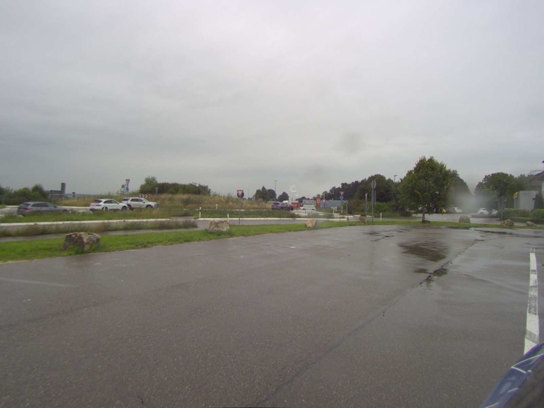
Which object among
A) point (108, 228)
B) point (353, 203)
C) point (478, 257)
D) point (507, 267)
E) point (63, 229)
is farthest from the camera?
point (353, 203)

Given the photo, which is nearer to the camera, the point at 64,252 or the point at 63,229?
the point at 64,252

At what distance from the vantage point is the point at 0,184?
74.8 m

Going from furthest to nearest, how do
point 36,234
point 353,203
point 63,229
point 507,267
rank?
1. point 353,203
2. point 63,229
3. point 36,234
4. point 507,267

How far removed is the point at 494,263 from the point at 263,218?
1194 inches

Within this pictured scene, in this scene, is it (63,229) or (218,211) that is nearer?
(63,229)

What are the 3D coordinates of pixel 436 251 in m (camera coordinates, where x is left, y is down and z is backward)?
(-4.76, 1.32, -10.18)

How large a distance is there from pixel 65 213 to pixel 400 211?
153 feet

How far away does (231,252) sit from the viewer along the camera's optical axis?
8767mm

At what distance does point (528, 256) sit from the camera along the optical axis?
971cm

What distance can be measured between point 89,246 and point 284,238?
20.6ft

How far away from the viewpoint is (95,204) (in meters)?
37.5

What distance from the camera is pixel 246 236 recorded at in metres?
12.2

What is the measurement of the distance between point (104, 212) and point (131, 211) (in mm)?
4156

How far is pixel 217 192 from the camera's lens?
74.5m

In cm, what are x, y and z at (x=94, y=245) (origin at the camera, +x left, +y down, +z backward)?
(451, 101, -829)

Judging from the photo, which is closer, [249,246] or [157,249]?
[157,249]

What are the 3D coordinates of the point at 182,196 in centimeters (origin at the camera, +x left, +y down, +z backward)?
(1650, -135, -6091)

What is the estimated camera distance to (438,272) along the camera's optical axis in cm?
2895

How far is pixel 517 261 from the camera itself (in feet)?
29.0

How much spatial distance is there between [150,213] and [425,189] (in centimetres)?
2756

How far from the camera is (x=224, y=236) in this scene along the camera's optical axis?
475 inches

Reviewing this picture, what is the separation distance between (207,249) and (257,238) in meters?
2.85
